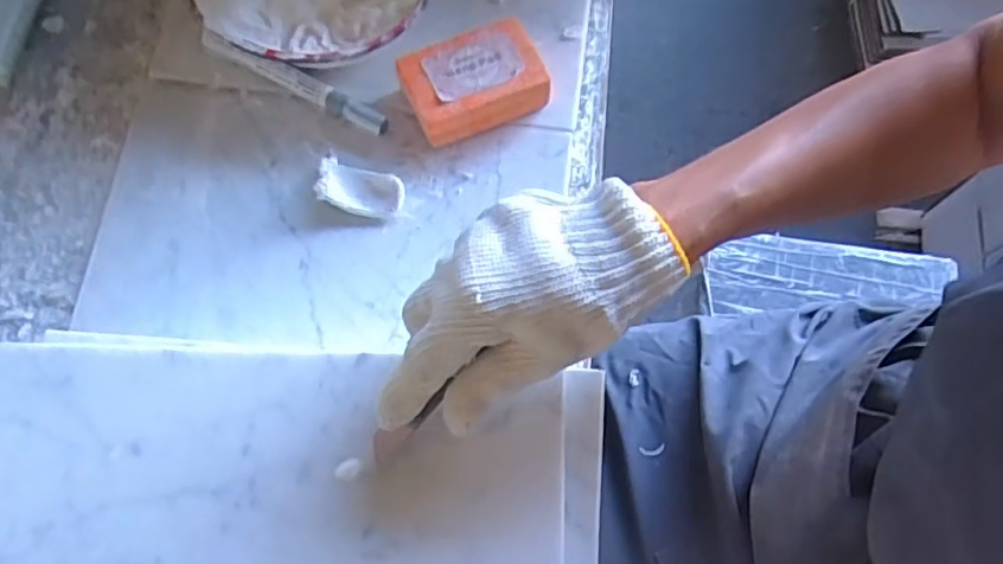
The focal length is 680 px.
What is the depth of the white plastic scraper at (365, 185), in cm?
45.7
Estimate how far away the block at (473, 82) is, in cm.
47.8
